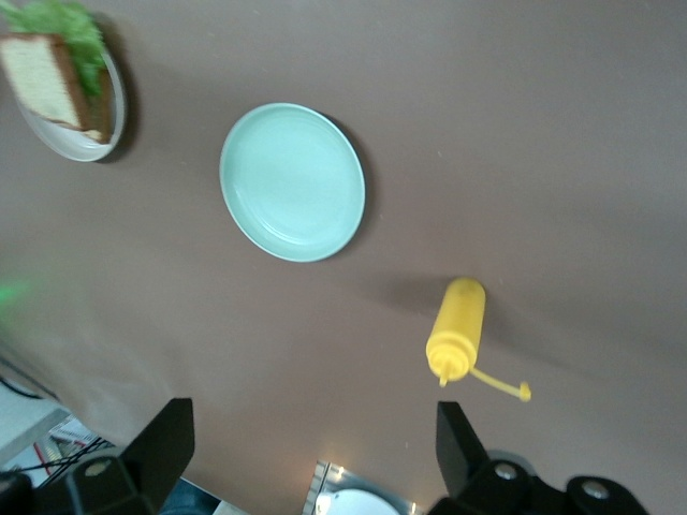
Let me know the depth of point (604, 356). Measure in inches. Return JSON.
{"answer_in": 19.0}
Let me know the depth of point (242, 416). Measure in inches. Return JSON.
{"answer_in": 29.6}
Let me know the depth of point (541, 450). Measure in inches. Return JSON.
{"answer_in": 22.2}
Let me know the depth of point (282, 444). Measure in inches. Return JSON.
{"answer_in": 29.2}
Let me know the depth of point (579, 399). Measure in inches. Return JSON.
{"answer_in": 20.3}
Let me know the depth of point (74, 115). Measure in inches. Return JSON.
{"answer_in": 22.7}
